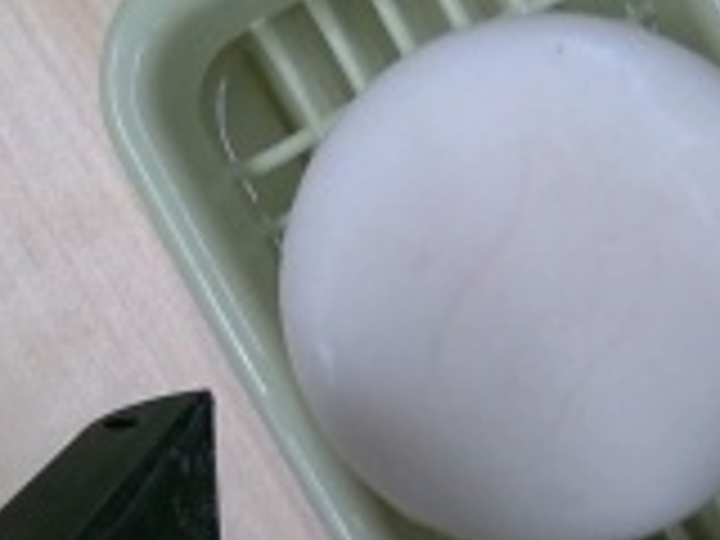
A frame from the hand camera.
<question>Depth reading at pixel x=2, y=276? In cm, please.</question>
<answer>17.4</answer>
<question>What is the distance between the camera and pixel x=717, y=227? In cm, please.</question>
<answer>10.8</answer>
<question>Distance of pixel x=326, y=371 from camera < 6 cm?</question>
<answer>No</answer>
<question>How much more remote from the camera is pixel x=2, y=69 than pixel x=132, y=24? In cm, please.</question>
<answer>3.7</answer>
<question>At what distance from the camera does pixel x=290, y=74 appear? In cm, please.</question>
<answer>15.2</answer>
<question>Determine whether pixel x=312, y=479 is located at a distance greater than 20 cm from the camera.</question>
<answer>No</answer>
